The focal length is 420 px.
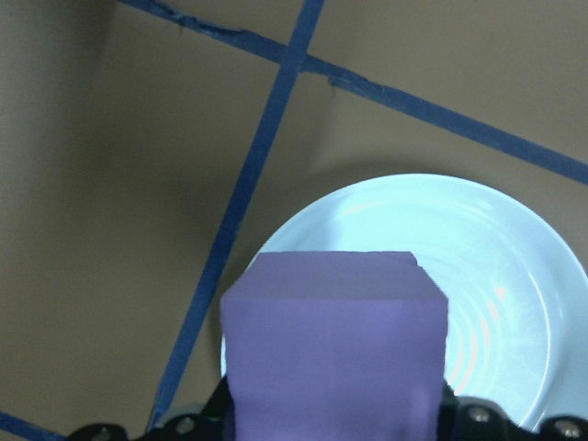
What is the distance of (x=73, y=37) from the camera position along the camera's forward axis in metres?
0.225

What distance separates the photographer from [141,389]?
24.2cm

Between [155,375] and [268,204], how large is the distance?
11.7 centimetres

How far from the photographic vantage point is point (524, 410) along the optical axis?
0.795ft

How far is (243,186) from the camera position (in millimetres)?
236

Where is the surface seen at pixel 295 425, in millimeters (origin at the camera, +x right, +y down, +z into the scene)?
(-1, 60, 124)

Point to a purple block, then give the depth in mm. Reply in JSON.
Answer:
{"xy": [335, 344], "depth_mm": 118}

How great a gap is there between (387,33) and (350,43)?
2.0cm

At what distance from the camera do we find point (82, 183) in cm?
23.2

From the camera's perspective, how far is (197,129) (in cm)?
22.9

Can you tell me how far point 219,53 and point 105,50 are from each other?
0.061 m

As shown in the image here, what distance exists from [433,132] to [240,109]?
0.106 metres

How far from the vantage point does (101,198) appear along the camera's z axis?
0.233 meters

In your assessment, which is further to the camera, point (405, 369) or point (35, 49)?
point (35, 49)

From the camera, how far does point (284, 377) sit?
4.75 inches

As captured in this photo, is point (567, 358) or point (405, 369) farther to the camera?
point (567, 358)

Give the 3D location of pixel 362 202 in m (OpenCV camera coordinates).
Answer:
(0.035, -0.009, 0.230)
